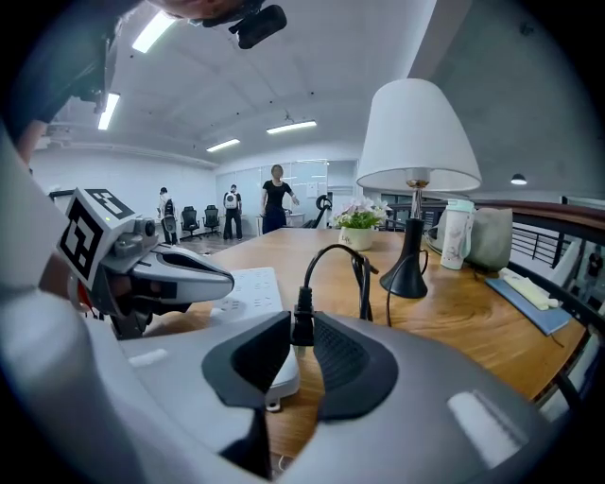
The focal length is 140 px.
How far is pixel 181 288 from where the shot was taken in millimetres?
105

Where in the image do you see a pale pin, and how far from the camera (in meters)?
(298,351), 0.128 meters

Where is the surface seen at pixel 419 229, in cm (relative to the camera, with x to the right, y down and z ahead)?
(20.1, -2.1, 20.7)

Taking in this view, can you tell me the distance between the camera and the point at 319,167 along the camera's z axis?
4035 mm

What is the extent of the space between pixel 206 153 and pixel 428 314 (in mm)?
6279

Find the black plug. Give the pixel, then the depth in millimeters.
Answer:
[301, 322], 102 millimeters

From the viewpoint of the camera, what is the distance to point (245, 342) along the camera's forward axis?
0.197 feet

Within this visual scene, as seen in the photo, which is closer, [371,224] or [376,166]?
[376,166]

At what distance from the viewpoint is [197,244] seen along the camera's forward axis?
3756mm

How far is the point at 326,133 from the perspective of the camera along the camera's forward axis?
361.6 cm

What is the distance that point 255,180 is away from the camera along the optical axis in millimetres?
4518

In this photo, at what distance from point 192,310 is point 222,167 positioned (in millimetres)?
6080

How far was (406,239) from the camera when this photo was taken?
0.748ft

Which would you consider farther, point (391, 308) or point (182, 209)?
point (182, 209)

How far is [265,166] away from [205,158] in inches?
90.46

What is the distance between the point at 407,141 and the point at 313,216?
14.093 feet

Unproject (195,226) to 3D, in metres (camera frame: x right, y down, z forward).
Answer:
(-3.695, -0.521, 4.208)

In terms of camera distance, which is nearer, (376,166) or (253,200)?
(376,166)

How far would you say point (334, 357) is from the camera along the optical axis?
0.254 ft
